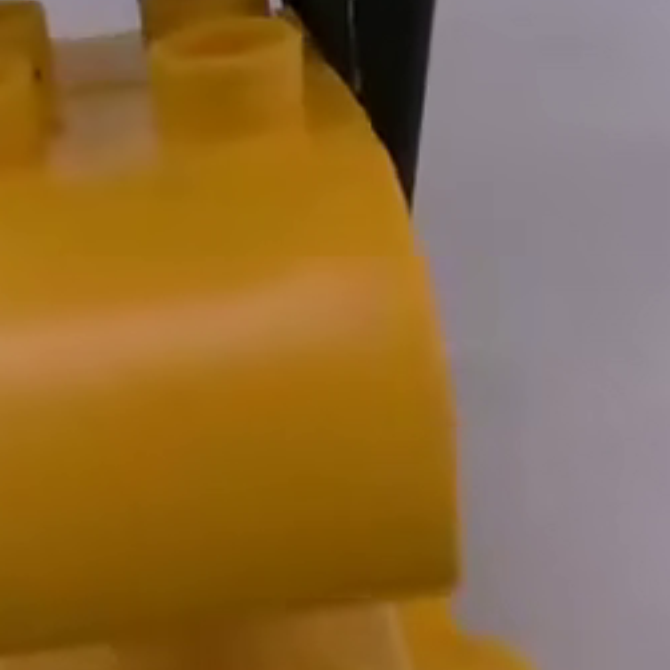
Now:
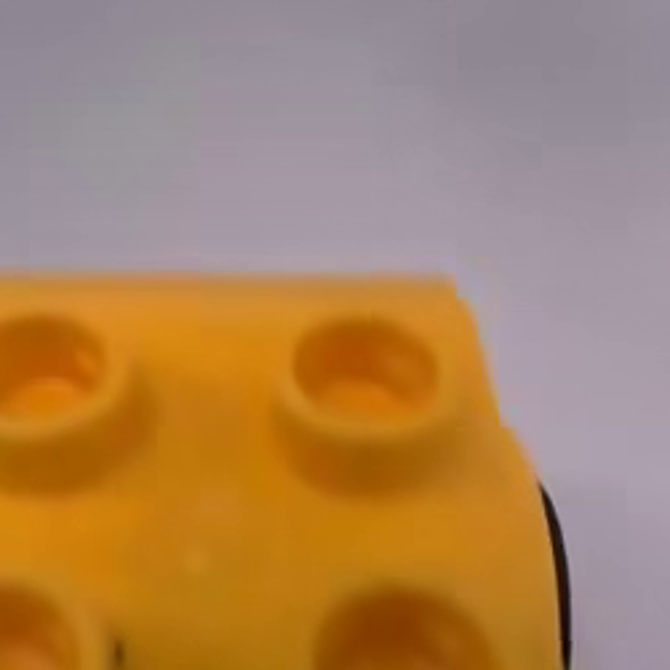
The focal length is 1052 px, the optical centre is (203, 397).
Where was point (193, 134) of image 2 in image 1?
hidden
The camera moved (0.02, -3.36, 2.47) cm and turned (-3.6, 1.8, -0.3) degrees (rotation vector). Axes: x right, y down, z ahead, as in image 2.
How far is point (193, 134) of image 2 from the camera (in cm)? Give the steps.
In image 1: hidden, so can't triangulate
Depth ≈ 16.7 cm
